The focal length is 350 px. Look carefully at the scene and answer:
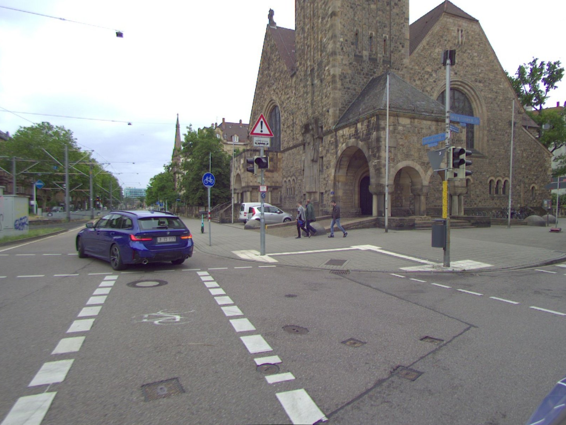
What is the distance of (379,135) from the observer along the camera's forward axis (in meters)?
20.5

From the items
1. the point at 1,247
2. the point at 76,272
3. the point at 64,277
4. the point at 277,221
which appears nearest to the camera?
the point at 64,277

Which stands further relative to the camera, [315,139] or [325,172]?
[315,139]

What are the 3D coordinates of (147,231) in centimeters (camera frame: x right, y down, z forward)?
(-319, 42, 830)

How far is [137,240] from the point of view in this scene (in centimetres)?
823

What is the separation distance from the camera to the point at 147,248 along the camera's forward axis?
8.24m

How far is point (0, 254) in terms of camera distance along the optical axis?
10823mm

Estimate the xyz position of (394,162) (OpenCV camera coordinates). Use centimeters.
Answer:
(662, -288, 2081)

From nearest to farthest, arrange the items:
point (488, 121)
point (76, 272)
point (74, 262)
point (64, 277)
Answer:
1. point (64, 277)
2. point (76, 272)
3. point (74, 262)
4. point (488, 121)

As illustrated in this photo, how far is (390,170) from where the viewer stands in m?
20.6

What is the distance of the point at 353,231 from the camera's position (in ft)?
60.4

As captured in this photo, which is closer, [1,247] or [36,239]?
[1,247]

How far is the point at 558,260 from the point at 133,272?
38.3ft

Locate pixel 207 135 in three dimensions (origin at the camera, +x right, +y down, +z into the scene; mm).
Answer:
(-10468, -10315, 48657)

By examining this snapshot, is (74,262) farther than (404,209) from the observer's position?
No

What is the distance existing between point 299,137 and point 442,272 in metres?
23.5

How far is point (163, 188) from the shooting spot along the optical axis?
173 feet

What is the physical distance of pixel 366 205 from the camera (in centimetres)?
2770

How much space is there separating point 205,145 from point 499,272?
4219cm

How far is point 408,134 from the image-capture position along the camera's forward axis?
833 inches

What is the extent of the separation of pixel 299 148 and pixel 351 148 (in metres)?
7.60

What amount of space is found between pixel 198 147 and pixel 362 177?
2671 centimetres

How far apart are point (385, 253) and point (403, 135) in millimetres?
11618
